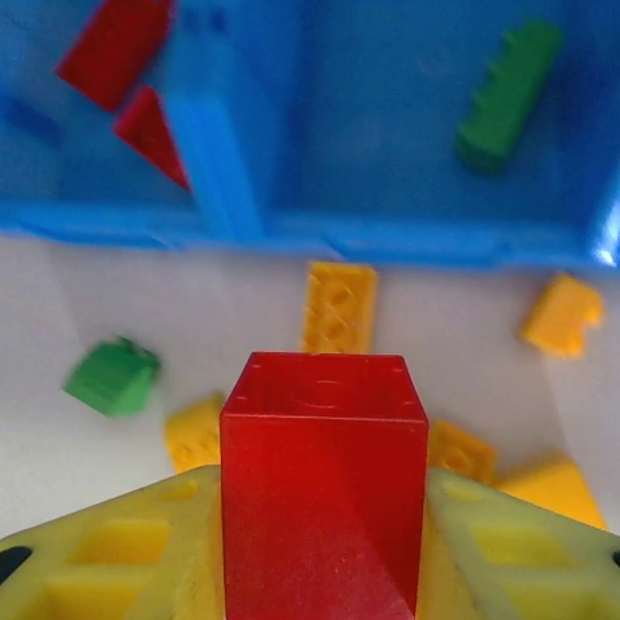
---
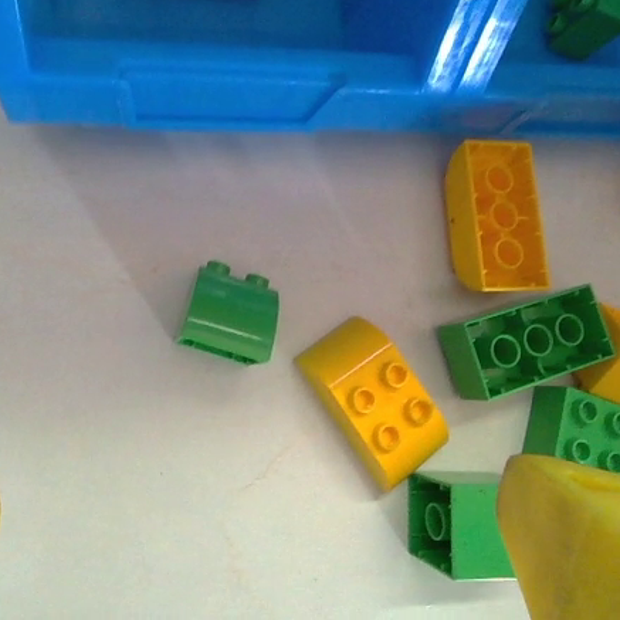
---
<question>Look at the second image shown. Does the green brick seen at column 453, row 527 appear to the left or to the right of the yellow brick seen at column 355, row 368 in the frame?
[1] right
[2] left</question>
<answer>1</answer>
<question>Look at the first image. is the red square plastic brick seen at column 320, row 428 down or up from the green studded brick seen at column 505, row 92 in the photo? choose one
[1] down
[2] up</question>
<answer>1</answer>
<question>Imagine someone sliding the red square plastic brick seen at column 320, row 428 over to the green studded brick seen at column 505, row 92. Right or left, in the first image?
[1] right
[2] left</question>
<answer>1</answer>
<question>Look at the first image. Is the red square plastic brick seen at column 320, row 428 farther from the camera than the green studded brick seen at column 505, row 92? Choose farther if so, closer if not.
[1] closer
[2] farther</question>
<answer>1</answer>
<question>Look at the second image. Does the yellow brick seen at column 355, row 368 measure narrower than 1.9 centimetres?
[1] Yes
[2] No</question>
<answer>2</answer>
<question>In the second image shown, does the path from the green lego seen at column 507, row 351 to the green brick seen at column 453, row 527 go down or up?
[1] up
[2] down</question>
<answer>2</answer>
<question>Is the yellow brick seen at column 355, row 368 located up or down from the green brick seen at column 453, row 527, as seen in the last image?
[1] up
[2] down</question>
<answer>1</answer>
